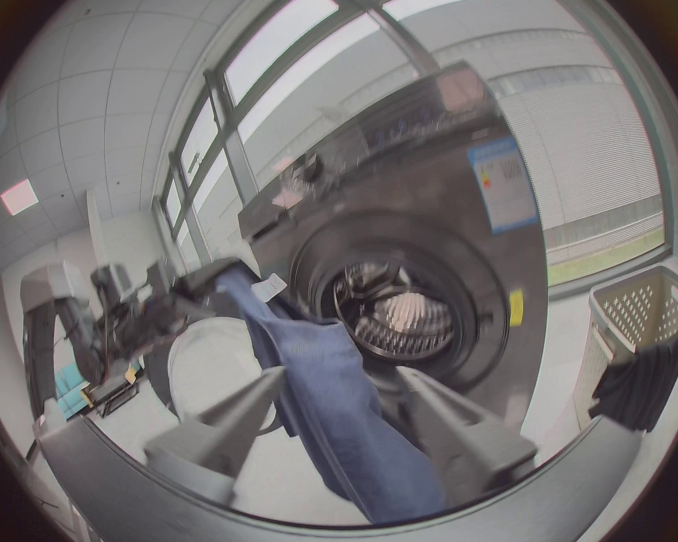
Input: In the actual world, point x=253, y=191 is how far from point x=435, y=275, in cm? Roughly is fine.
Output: 156 cm
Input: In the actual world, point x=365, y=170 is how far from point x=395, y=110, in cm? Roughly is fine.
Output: 10 cm
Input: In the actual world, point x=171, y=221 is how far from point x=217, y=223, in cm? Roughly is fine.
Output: 201 cm
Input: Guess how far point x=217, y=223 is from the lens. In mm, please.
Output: 1927 mm
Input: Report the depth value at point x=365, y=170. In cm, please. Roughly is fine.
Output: 25 cm
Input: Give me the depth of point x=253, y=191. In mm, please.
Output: 1401 mm
